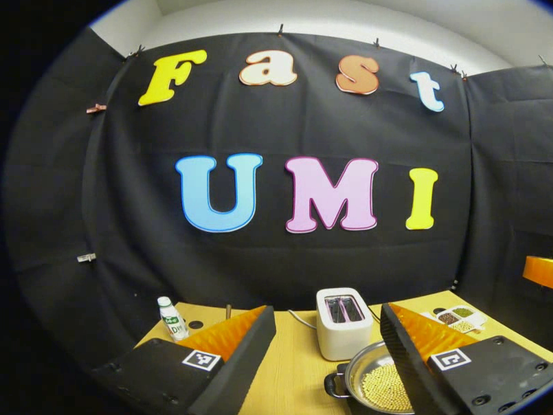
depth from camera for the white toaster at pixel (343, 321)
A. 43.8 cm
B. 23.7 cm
A
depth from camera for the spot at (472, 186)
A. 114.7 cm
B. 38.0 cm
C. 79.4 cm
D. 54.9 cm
C
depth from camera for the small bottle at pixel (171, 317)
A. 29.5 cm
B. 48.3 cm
B
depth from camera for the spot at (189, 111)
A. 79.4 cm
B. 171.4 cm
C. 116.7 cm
A
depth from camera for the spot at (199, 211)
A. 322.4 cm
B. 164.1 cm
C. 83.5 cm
C
